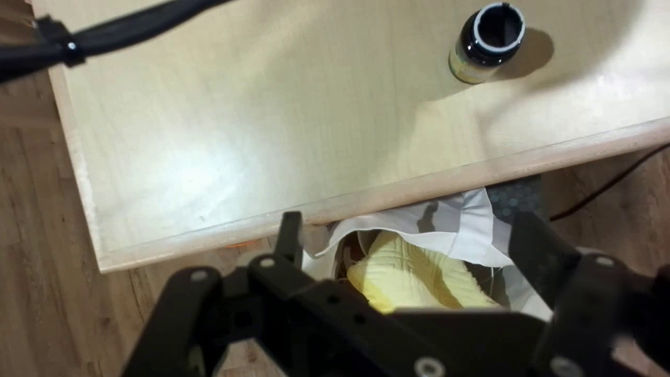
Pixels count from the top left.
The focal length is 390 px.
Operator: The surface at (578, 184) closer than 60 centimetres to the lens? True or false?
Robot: False
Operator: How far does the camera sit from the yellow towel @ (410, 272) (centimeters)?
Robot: Roughly 38.8 centimetres
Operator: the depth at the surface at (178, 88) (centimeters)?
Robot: Roughly 40.9 centimetres
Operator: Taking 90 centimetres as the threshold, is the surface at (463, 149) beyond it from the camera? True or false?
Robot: False
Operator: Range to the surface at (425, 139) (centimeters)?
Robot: Roughly 38.1 centimetres
